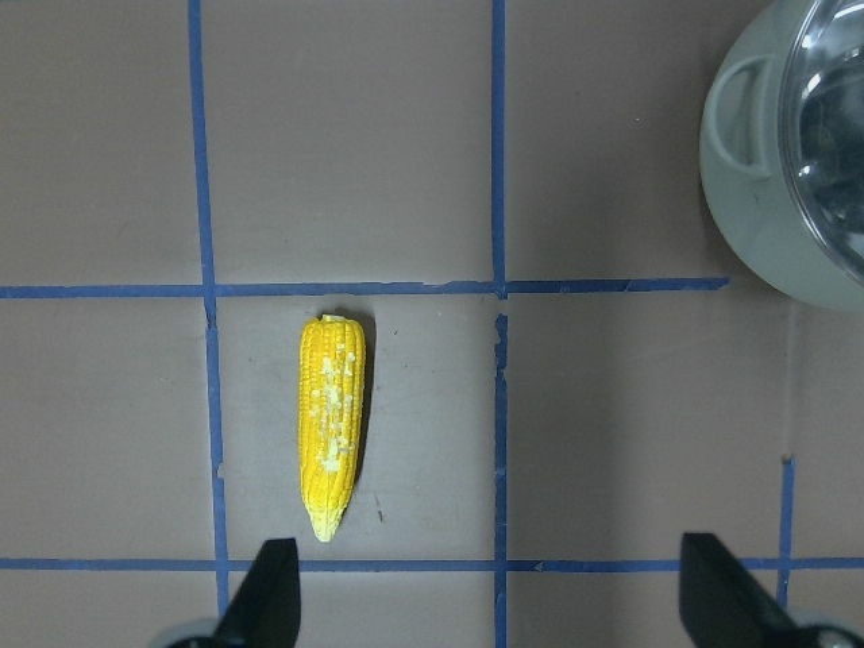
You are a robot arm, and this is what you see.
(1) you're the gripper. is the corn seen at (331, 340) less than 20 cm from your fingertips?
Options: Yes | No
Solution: No
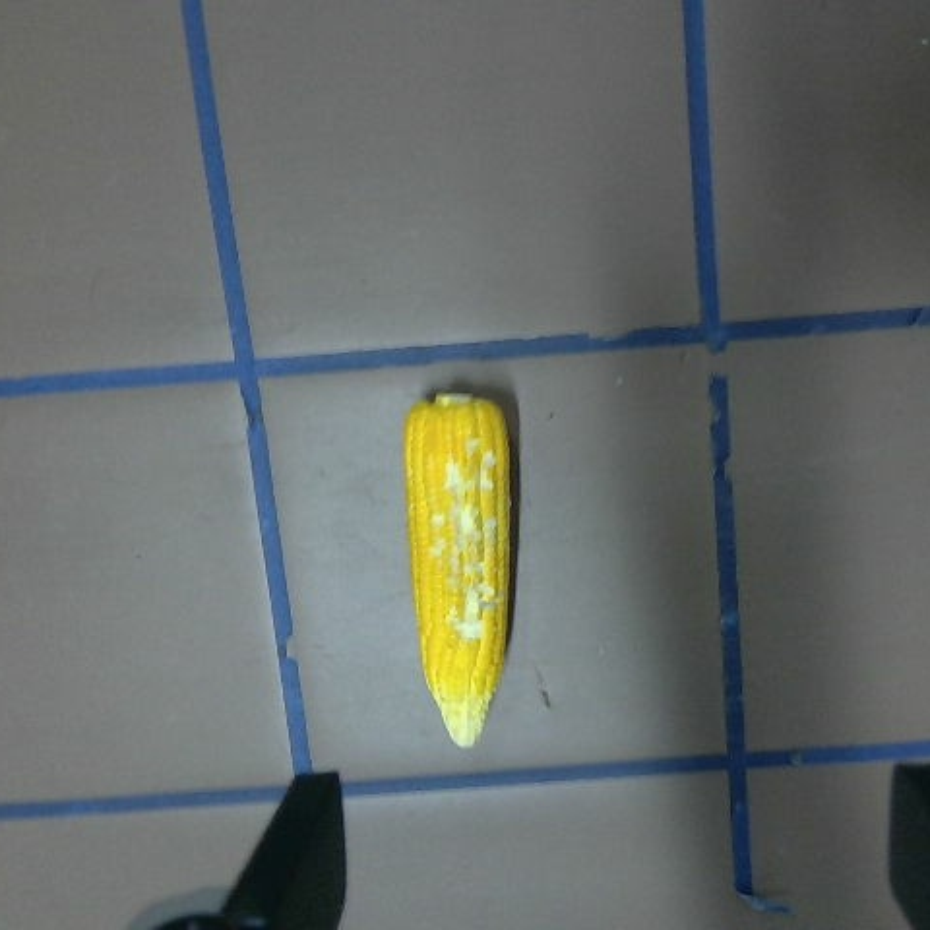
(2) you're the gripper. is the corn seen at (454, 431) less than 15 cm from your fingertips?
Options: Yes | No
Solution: No
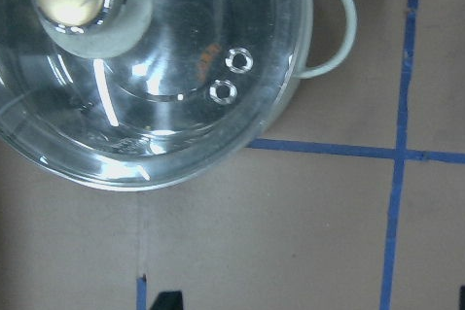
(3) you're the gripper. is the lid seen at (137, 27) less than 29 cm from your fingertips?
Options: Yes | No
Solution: Yes
